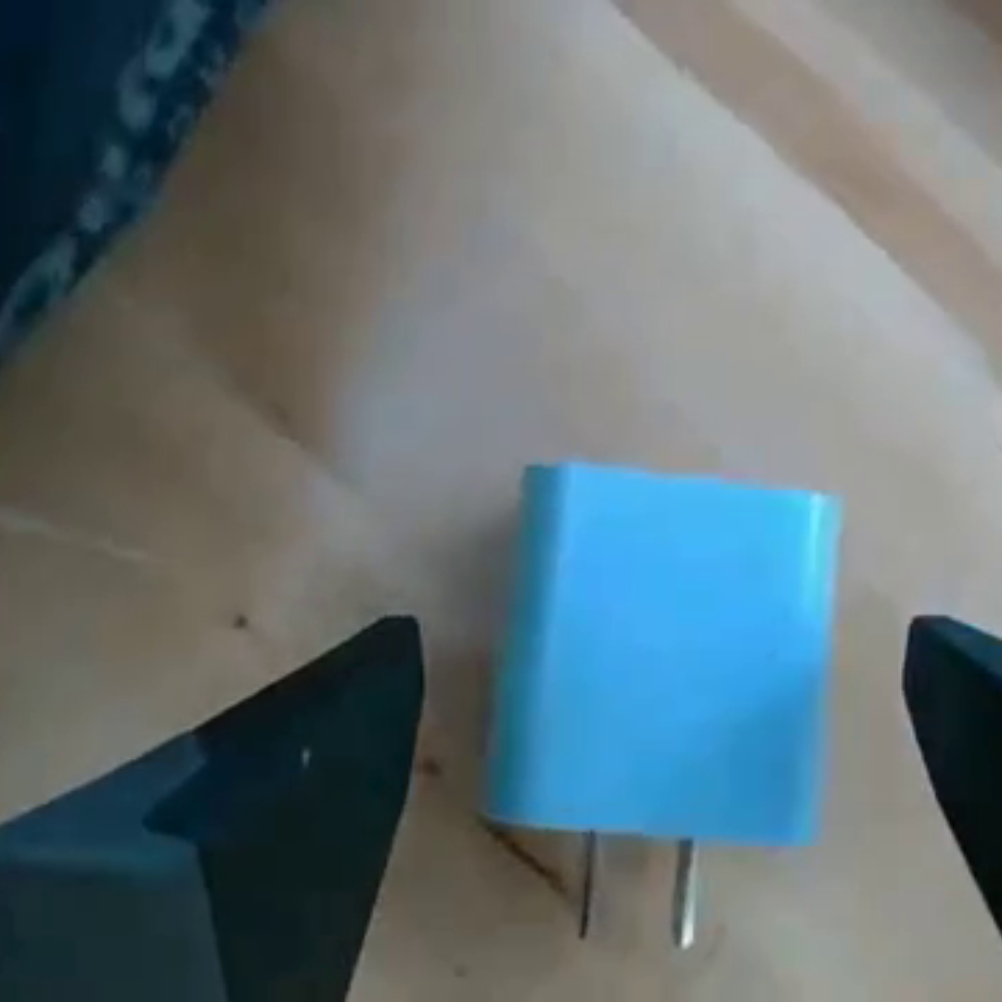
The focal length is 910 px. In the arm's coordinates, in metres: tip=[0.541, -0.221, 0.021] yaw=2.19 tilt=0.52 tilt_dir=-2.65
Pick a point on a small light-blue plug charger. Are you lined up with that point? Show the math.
Small light-blue plug charger: at (669, 683)
Spot straight below the gripper: (675, 658)
Gap right in the image ≈ -0.002 m
Gap up in the image ≈ -0.002 m
Image right, in the arm's axes = (cos(yaw), sin(yaw)) = (cos(2.19), sin(2.19)) = (-0.580, 0.814)
Image up, in the arm's axes = (-sin(yaw), cos(yaw)) = (-0.814, -0.580)
Move = gap right * image right + gap up * image up = -0.002 * (-0.580, 0.814) + (-0.002) * (-0.814, -0.580) = (0.003, 0.000) m
New position = tip + move = (0.541, -0.221) + (0.003, 0.000) = (0.544, -0.221) m
Length of the move = sqrt(0.003^2 + 0.000^2) = 0.003 m
Lined up (within 0.02 m)? 0.003 < 0.02, so yes
